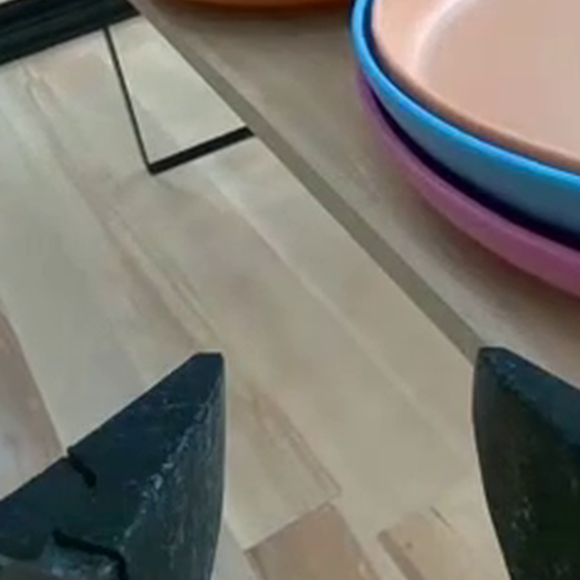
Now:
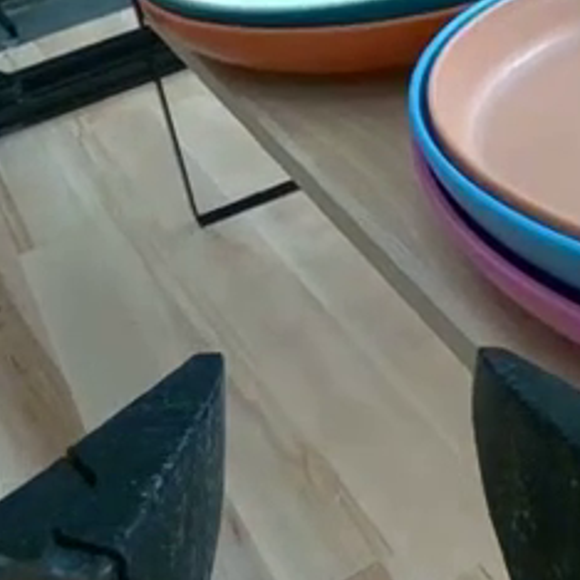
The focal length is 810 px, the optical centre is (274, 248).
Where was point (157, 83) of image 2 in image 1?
[105, 31]
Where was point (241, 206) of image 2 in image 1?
[193, 154]
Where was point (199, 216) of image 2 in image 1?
[150, 165]
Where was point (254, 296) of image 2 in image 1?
[205, 243]
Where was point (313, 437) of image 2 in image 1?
[264, 382]
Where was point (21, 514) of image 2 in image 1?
on the gripper
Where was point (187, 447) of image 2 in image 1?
on the gripper
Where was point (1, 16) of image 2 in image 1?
out of view
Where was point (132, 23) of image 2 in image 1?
out of view
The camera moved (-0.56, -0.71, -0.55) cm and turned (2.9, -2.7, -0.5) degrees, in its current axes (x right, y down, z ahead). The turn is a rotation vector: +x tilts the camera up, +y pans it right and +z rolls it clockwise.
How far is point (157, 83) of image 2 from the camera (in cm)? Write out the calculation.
Same point in image 1: (105, 31)
Lens distortion: small
Without the rotation = (105, 31) rotated by (-2.9, 2.7, 0.5) degrees = (148, 75)
Parallax in x = 148 − 157 = -9 px, too small to triangulate
Estimated depth ≈ 65.7 cm
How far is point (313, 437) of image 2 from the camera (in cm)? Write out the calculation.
Same point in image 1: (264, 382)
Lens distortion: small
Without the rotation = (264, 382) rotated by (-2.9, 2.7, 0.5) degrees = (301, 425)
Parallax in x = 301 − 313 = -12 px
Pixels from centre = 301 − 274 = 27 px
Depth = (focal length × move right − pixels from centre × move ahead) ÷ parallax = (810 × (-0.56) − 27 × (-0.55)) ÷ (-12) = (-453.6 − (-14.85)) ÷ (-12) = -438.75 ÷ (-12) = 36.6 cm
